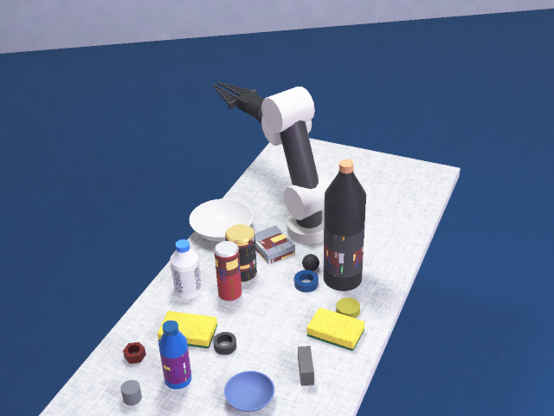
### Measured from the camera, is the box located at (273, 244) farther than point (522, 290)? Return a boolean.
False

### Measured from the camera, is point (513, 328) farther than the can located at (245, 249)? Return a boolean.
True

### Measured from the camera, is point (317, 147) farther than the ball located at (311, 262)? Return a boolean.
True

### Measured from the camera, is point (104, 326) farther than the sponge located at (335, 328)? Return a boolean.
True

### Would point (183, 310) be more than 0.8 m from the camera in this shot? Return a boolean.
True

